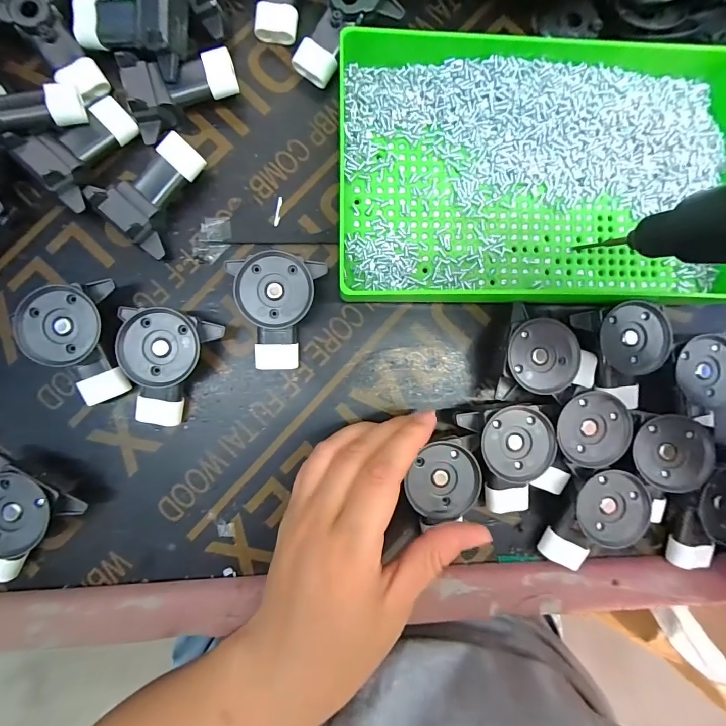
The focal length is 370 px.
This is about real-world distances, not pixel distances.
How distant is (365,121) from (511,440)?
8.19 inches

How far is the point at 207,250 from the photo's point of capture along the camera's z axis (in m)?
0.22

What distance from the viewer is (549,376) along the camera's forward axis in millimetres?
221

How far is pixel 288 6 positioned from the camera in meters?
0.21

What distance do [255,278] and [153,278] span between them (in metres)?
0.07

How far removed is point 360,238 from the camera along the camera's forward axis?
0.715 ft

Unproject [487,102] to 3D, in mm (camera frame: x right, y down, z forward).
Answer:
(73, -157, 217)

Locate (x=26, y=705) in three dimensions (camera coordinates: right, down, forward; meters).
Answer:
(-0.807, 0.814, 0.856)

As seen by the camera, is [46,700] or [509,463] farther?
[46,700]

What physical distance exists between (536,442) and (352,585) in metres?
0.13

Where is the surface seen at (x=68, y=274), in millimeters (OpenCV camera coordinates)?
(-183, -56, 210)

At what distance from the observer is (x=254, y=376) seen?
22.2 cm

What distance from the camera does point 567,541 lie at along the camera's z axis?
23.8 centimetres

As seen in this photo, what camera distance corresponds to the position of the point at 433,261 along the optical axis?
224 mm

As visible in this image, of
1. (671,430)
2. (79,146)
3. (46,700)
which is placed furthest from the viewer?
(46,700)

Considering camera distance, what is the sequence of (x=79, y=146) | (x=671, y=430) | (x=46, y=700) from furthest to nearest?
(x=46, y=700) > (x=671, y=430) > (x=79, y=146)

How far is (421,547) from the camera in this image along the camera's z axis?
0.19m

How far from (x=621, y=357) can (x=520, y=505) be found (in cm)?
10.6

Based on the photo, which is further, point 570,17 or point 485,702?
point 570,17

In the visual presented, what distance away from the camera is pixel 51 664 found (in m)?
0.88

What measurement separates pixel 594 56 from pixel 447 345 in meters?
0.19

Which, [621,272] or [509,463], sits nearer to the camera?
[509,463]

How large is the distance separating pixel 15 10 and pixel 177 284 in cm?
17.4
